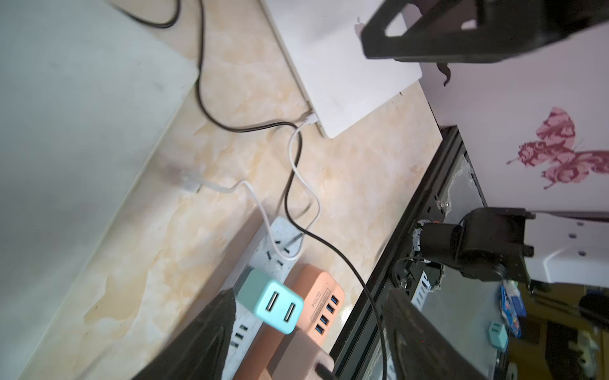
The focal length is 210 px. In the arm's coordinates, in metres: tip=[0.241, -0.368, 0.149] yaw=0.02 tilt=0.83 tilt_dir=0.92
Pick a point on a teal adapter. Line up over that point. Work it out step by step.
Teal adapter: at (269, 305)
Going straight down, the gripper lands at: (226, 258)
Gap right in the image ≈ 0.015 m
Gap up in the image ≈ -0.023 m
Image right, in the arm's axes = (cos(yaw), sin(yaw)) = (cos(0.02), sin(0.02)) = (1.000, 0.020)
Image up, in the arm's axes = (-sin(yaw), cos(yaw)) = (-0.020, 1.000)
Move = gap right * image right + gap up * image up = 0.015 * (1.000, 0.020) + (-0.023) * (-0.020, 1.000) = (0.015, -0.023) m
Goal = tip + move = (0.241, -0.368) + (0.015, -0.023) = (0.256, -0.391) m
Length of the move = sqrt(0.015^2 + (-0.023)^2) = 0.027 m
Already lined up (within 0.02 m)? 0.027 >= 0.02, so no
